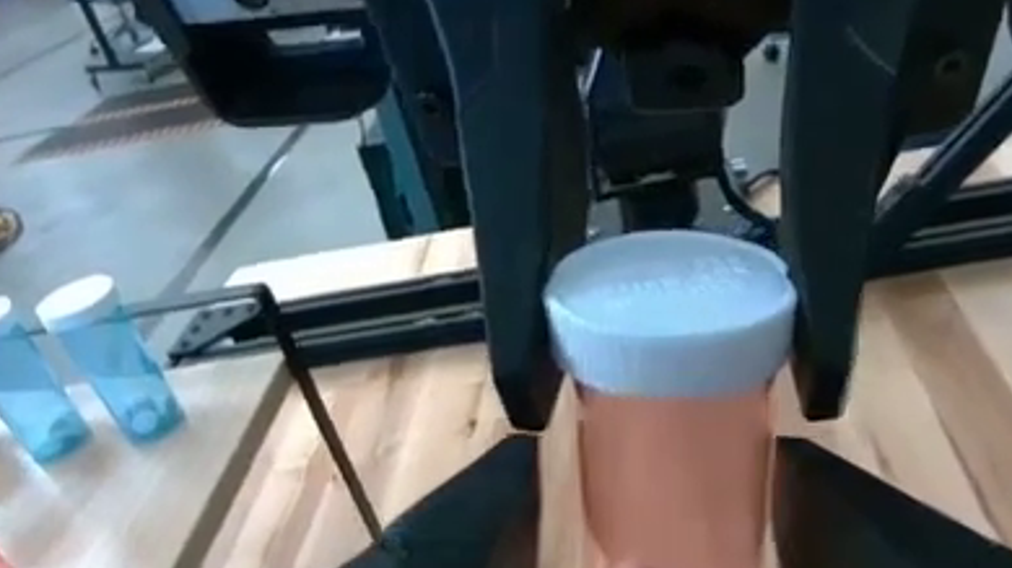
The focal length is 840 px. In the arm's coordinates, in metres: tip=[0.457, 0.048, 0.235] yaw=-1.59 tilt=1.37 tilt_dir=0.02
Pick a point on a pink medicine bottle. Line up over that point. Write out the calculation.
Pink medicine bottle: pixel (668, 509)
Where the gripper would land: (672, 477)
Error right in the picture ≈ -0.001 m
Error up in the picture ≈ -0.004 m
Picture right, in the arm's axes = (cos(yaw), sin(yaw)) = (cos(-1.59), sin(-1.59)) = (-0.019, -1.000)
Picture up, in the arm's axes = (-sin(yaw), cos(yaw)) = (1.000, -0.019)
Move = error right × picture right + error up × picture up = -0.001 × (-0.019, -1.000) + (-0.004) × (1.000, -0.019) = (-0.004, 0.001) m
Goal = tip + move = (0.457, 0.048) + (-0.004, 0.001) = (0.453, 0.049) m
Length of the move = √((-0.004)² + 0.001²) = 0.004 m
Lined up to begin with (within 0.02 m)? 0.004 < 0.02, so yes
